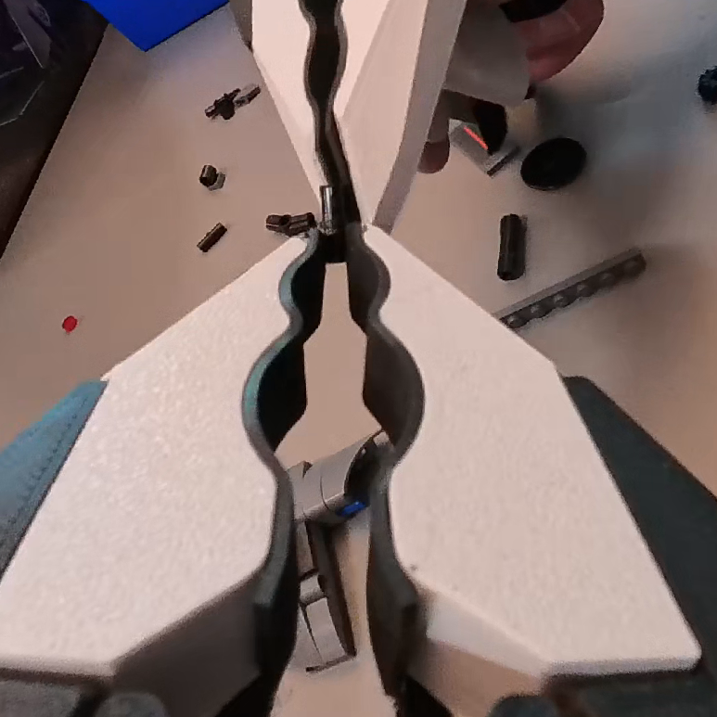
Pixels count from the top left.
**Question:** The surface at (698, 236) from the small black pin at (328, 202), distance?
**Answer:** 14 cm

**Question:** Does the surface at (698, 236) sit beyond the 40 cm mark from the camera?
**Answer:** no

**Question:** Which one is closer up, the surface at (556, 301) or the small black pin at (328, 202)?
**Answer:** the small black pin at (328, 202)

**Question:** Nearer to camera: the surface at (83, 26), or the surface at (543, 631)?
**Answer:** the surface at (543, 631)

**Question:** What's the distance to the surface at (325, 677) from the camera position?
**Answer:** 23 cm

**Question:** Could you estimate how far the surface at (303, 427) is from the camera?
**Answer:** 28 cm

**Question:** Let me know the depth of the surface at (275, 522).
**Answer:** 8 cm

